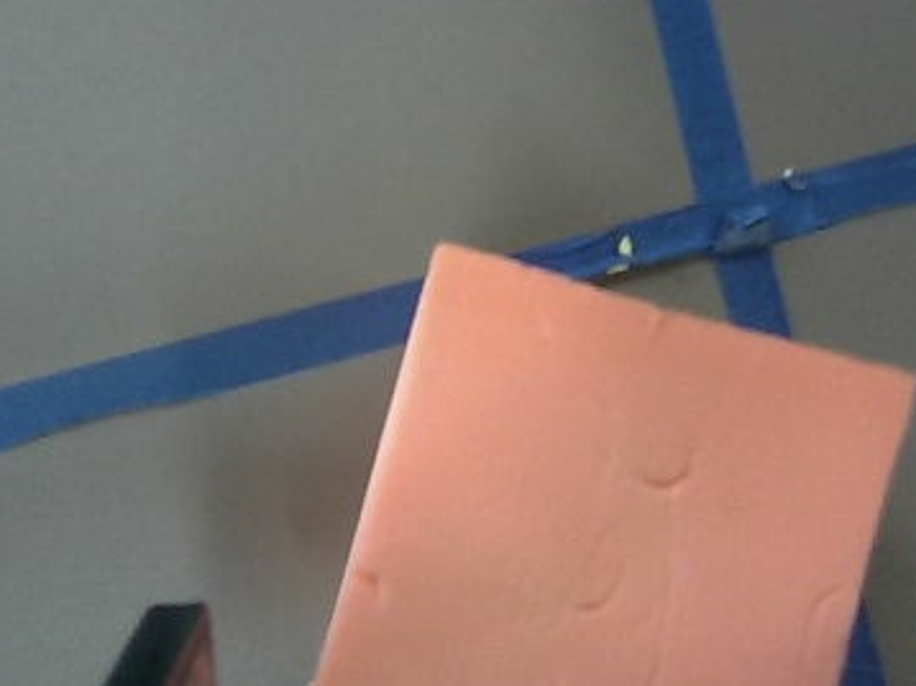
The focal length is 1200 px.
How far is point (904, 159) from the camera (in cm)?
20.8
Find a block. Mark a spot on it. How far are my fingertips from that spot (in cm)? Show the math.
Where the fingertips would meet: pixel (569, 639), depth ~ 15.9 cm
Block: pixel (602, 590), depth ~ 13.8 cm
Forward = object depth - fingertip depth = 13.8 - 15.9 = -2.1 cm
Right of the fingertips ~ 0.2 cm
Down from the fingertips ~ -1.1 cm
Total distance = sqrt(forward**2 + right**2 + down**2) = sqrt((-2.1)**2 + 0.2**2 + (-1.1)**2) = 2.4 cm
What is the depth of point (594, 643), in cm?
13.7
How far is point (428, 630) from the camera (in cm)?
13.7
